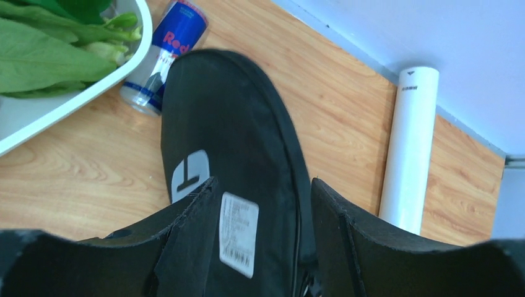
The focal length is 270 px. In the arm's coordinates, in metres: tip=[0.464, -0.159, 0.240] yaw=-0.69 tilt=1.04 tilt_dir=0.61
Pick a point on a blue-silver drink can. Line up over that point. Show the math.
Blue-silver drink can: pixel (179, 31)
Where the gripper would land: (237, 180)
Offset right in the picture ≈ -0.033 m
Offset up in the picture ≈ 0.166 m
Picture right, in the arm's axes = (cos(yaw), sin(yaw)) = (cos(-0.69), sin(-0.69)) = (0.771, -0.637)
Picture up, in the arm's axes = (-sin(yaw), cos(yaw)) = (0.637, 0.771)
Move = offset right × picture right + offset up × picture up = -0.033 × (0.771, -0.637) + 0.166 × (0.637, 0.771) = (0.080, 0.149) m
New position = tip + move = (0.464, -0.159) + (0.080, 0.149) = (0.544, -0.010) m
Distance to move = √(0.080² + 0.149²) = 0.169 m
Lined up before moving (within 0.02 m)? 0.169 ≥ 0.02, so no
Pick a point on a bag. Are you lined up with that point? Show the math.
Bag: pixel (230, 142)
Where the gripper would land: (237, 180)
Offset right in the picture ≈ -0.004 m
Offset up in the picture ≈ 0.029 m
Picture right, in the arm's axes = (cos(yaw), sin(yaw)) = (cos(-0.69), sin(-0.69)) = (0.771, -0.637)
Picture up, in the arm's axes = (-sin(yaw), cos(yaw)) = (0.637, 0.771)
Move = offset right × picture right + offset up × picture up = -0.004 × (0.771, -0.637) + 0.029 × (0.637, 0.771) = (0.015, 0.025) m
New position = tip + move = (0.464, -0.159) + (0.015, 0.025) = (0.479, -0.134) m
Distance to move = √(0.015² + 0.025²) = 0.029 m
Lined up (within 0.02 m)? 0.029 ≥ 0.02, so no
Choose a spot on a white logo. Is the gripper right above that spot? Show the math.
White logo: pixel (192, 170)
Where the gripper would land: (237, 180)
Offset right in the picture ≈ -0.025 m
Offset up in the picture ≈ 0.008 m
Picture right, in the arm's axes = (cos(yaw), sin(yaw)) = (cos(-0.69), sin(-0.69)) = (0.771, -0.637)
Picture up, in the arm's axes = (-sin(yaw), cos(yaw)) = (0.637, 0.771)
Move = offset right × picture right + offset up × picture up = -0.025 × (0.771, -0.637) + 0.008 × (0.637, 0.771) = (-0.014, 0.022) m
New position = tip + move = (0.464, -0.159) + (-0.014, 0.022) = (0.450, -0.137) m
Distance to move = √((-0.014)² + 0.022²) = 0.026 m
Lined up (within 0.02 m)? 0.026 ≥ 0.02, so no
